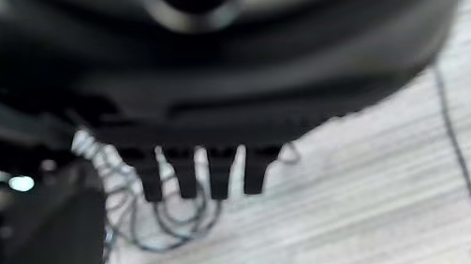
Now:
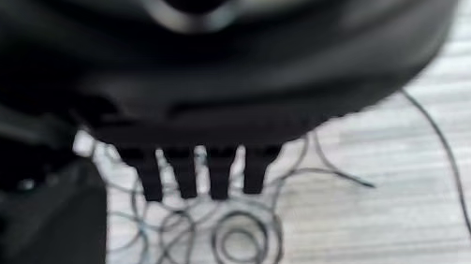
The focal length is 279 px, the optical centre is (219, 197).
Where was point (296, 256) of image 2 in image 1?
[235, 207]
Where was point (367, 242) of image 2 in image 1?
[299, 174]
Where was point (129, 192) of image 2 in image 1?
hidden
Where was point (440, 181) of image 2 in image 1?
hidden
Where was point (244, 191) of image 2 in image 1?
on the gripper
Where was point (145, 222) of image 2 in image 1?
hidden
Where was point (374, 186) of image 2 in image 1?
hidden
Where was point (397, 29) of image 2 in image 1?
on the gripper
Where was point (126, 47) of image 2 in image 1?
on the gripper
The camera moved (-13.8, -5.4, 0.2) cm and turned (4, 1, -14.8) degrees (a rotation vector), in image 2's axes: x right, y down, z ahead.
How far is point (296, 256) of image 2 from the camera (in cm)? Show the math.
Same point in image 1: (235, 207)
Lens distortion: small
With the camera's turn undone = (235, 207) rotated by (-4, -1, 14.8) degrees = (225, 230)
Disparity in x = 225 - 296 = -71 px
Pixels from centre = 225 - 219 = 6 px
Depth = (focal length × move right - pixels from centre × move ahead) / disparity = (279 × (-13.8) - 6 × 0.2) / (-71) = (-3850.2 - 1.2) / (-71) = -3851.4 / (-71) = 54.2 cm
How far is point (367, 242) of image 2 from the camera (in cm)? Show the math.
Same point in image 1: (299, 174)
Lens distortion: small
With the camera's turn undone = (299, 174) rotated by (-4, -1, 14.8) degrees = (294, 214)
Disparity in x = 294 - 367 = -73 px
Pixels from centre = 294 - 219 = 75 px
Depth = (focal length × move right - pixels from centre × move ahead) / disparity = (279 × (-13.8) - 75 × 0.2) / (-73) = (-3850.2 - 15) / (-73) = -3865.2 / (-73) = 52.9 cm
